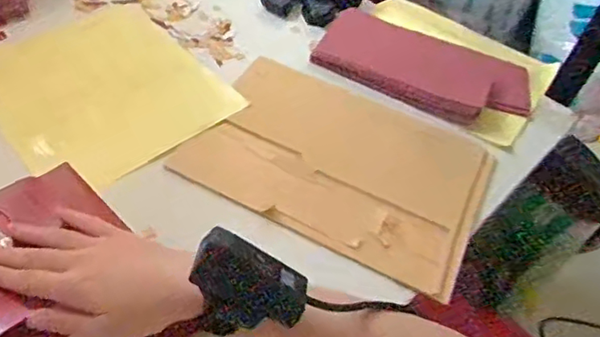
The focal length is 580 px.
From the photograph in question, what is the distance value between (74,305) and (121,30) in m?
0.362

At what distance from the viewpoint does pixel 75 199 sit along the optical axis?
1.495 ft

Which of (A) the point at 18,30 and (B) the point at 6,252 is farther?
(A) the point at 18,30

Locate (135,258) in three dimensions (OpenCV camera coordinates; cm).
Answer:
(-11.7, 6.4, 40.1)

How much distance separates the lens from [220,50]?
0.633 meters

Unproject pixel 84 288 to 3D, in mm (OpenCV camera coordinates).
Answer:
(-149, 83, 385)

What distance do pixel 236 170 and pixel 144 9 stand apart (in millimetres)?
270

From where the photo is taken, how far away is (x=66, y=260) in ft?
1.292

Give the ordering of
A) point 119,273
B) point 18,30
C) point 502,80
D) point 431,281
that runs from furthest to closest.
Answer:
point 502,80, point 18,30, point 431,281, point 119,273

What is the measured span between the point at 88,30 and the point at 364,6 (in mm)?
334

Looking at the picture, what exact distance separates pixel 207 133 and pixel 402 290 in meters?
0.222

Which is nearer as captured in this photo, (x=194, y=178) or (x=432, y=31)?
(x=194, y=178)

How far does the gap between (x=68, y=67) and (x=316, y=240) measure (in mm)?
325

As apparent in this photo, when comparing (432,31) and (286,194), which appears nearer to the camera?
(286,194)

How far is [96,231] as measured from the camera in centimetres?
41.3

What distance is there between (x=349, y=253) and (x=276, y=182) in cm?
8.8

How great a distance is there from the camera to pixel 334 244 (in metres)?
0.485

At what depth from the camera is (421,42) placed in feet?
2.365

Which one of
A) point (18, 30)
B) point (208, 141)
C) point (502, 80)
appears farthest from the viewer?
point (502, 80)

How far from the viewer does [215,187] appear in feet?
1.654

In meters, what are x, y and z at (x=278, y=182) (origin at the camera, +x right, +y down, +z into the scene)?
(-0.020, 0.012, 0.514)

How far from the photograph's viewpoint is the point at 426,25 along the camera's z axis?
0.738 m

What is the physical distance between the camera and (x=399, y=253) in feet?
1.597
